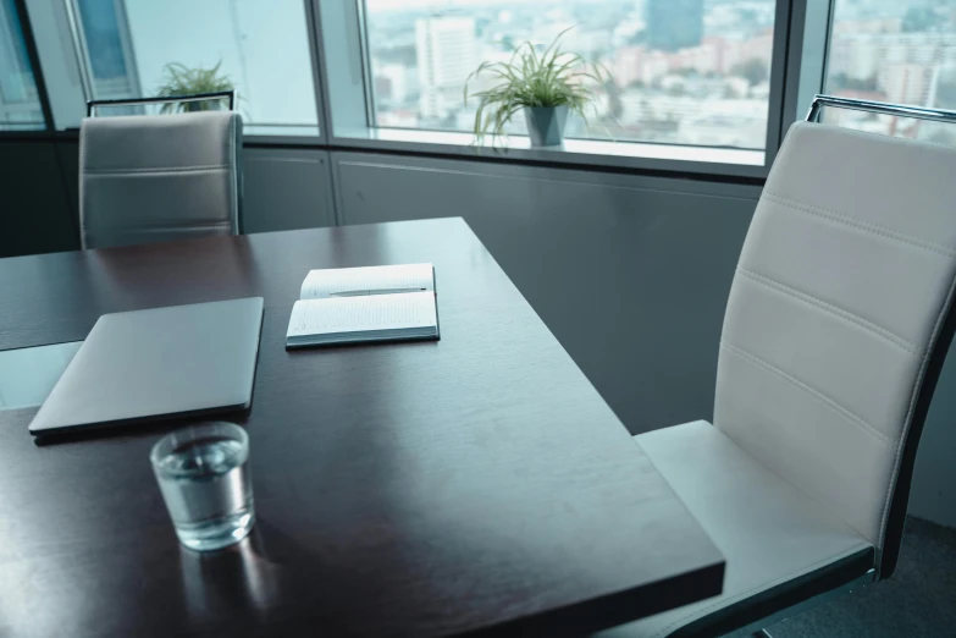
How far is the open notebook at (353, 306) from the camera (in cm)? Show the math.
Edges: (290, 315), (437, 305)
True span ≈ 21.7 cm
Span in pixels = √((437 - 290)² + (315 - 305)²) = 147 px
Focal length ≈ 800 px
Depth = focal length × true span / span in pixels = 800 × 21.7 / 147 = 118.1 cm
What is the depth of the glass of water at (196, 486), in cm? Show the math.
Edges: (202, 423), (202, 551)
True span ≈ 10.9 cm
Span in pixels = 551 - 423 = 128 px
Depth = focal length × true span / span in pixels = 800 × 10.9 / 128 = 68.1 cm
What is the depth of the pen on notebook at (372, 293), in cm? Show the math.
Edges: (328, 294), (427, 289)
True span ≈ 15.7 cm
Span in pixels = √((427 - 328)² + (294 - 289)²) = 99 px
Depth = focal length × true span / span in pixels = 800 × 15.7 / 99 = 126.9 cm
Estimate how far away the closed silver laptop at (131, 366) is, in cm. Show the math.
Edges: (31, 420), (253, 392)
True span ≈ 28.0 cm
Span in pixels = √((253 - 31)² + (420 - 392)²) = 224 px
Depth = focal length × true span / span in pixels = 800 × 28.0 / 224 = 100.0 cm
